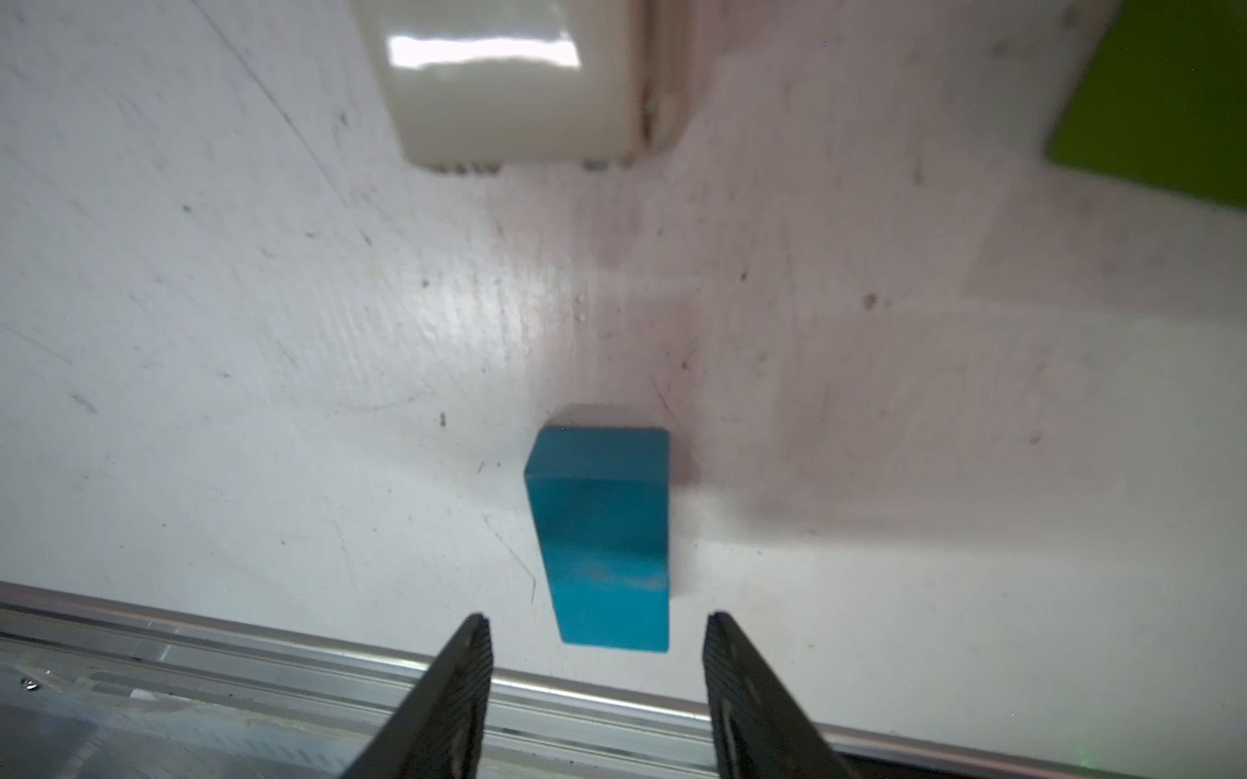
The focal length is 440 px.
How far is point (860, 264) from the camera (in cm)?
7.6
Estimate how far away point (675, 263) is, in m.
0.079
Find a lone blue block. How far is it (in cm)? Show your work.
Position in the image: (600, 533)
Edge pixels: (538, 539), (668, 540)
Size in the image = √((668 - 538)² + (540 - 539)²) = 130 px
Actual size ≈ 2.9 cm
Depth = focal length × actual size / size in the image = 440 × 2.9 / 130 = 9.8 cm
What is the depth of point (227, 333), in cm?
10.1
